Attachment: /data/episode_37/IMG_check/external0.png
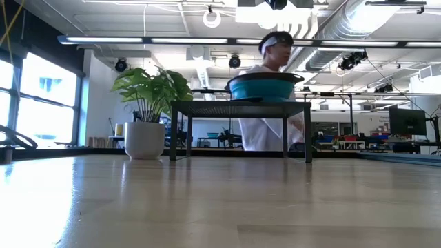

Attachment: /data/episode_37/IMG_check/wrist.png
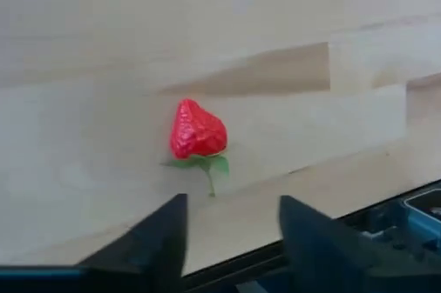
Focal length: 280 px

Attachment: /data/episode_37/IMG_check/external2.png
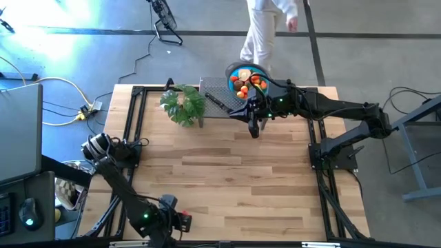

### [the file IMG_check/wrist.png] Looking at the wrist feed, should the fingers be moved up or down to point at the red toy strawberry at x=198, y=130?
Up.

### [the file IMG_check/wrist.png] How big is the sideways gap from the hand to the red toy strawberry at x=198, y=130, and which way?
1.5 centimetres to the left.

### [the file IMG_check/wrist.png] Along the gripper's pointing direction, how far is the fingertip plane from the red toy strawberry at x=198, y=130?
About 4.9 centimetres.

